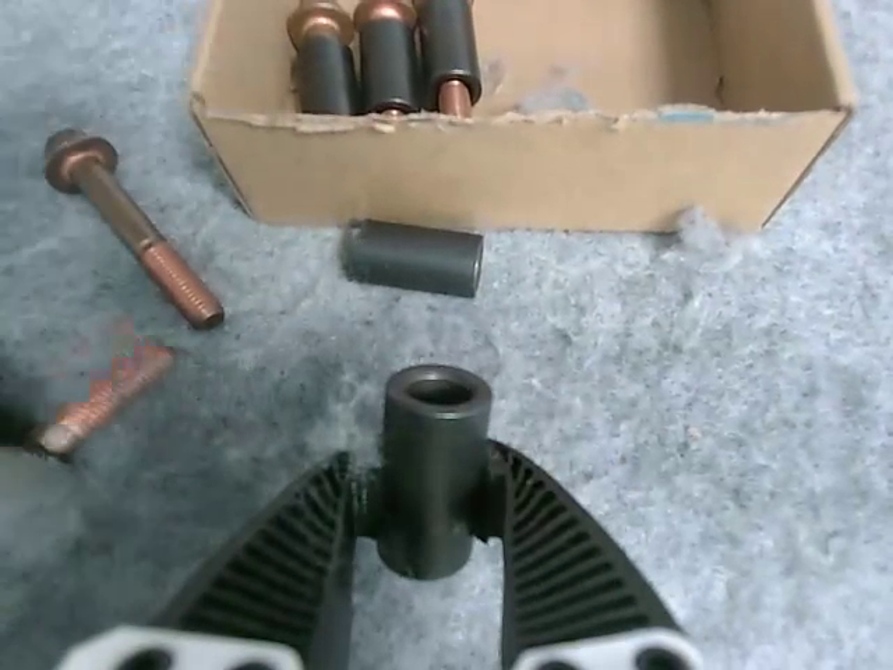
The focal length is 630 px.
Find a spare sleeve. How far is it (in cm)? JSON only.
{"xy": [415, 257], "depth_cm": 16.6}
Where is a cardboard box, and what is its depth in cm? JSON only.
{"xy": [530, 168], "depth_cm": 15.8}
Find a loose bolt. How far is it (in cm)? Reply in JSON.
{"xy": [133, 231], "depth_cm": 17.6}
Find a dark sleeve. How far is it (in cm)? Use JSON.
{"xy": [436, 420], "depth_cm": 10.2}
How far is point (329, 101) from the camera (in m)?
0.184
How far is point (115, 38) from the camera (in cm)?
22.1
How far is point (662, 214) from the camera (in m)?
0.176
